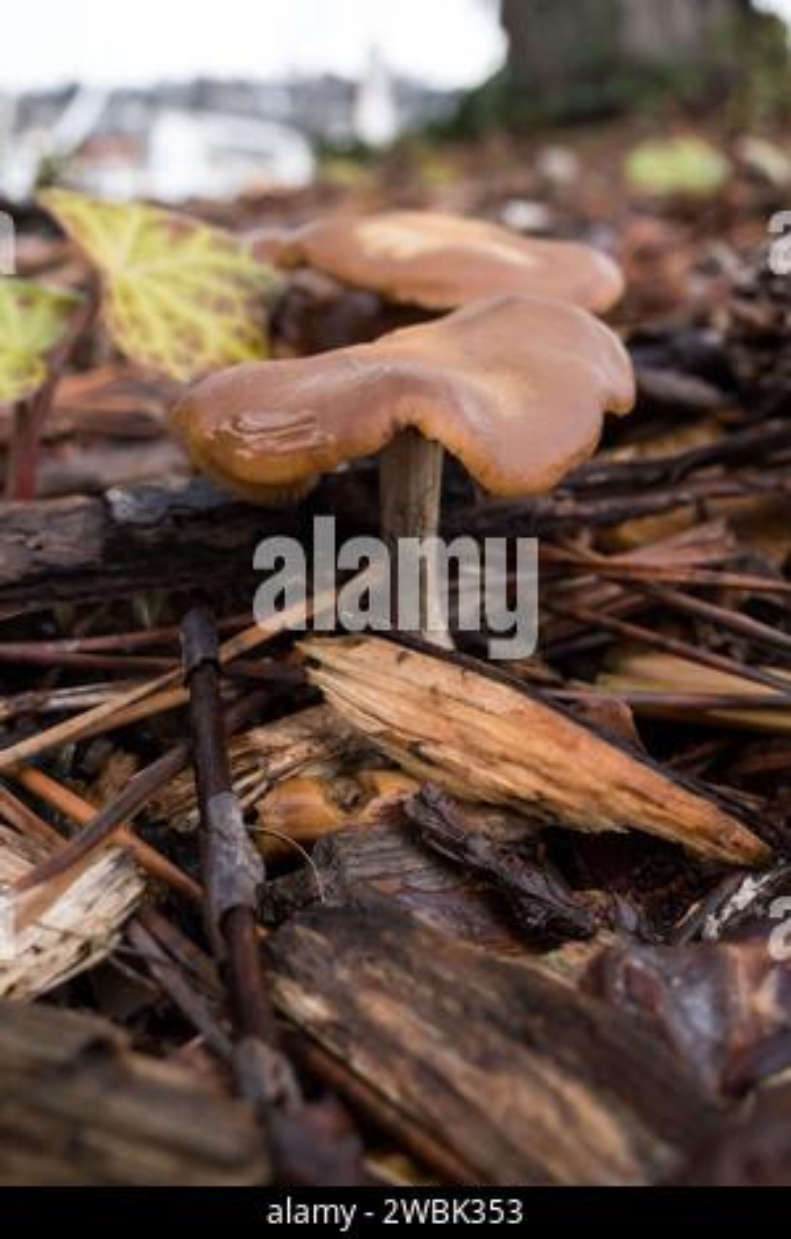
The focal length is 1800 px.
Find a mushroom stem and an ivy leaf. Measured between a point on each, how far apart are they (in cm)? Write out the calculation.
Mushroom stem: at (415, 520), depth: about 22.6 cm
Ivy leaf: at (170, 286), depth: about 27.1 cm
Difference across the image: about 5.3 cm
Depth difference = 27.1 - 22.6 = 4.5 cm
Total distance = sqrt(difference across the image^2 + depth difference^2) = sqrt(5.3^2 + 4.5^2) = 7.0 cm
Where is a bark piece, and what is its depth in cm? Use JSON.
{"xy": [518, 749], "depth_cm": 20.5}
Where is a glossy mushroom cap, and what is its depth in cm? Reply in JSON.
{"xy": [428, 388], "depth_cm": 19.6}
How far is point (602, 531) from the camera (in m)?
0.25
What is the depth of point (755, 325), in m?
0.27
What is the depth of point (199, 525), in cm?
22.9
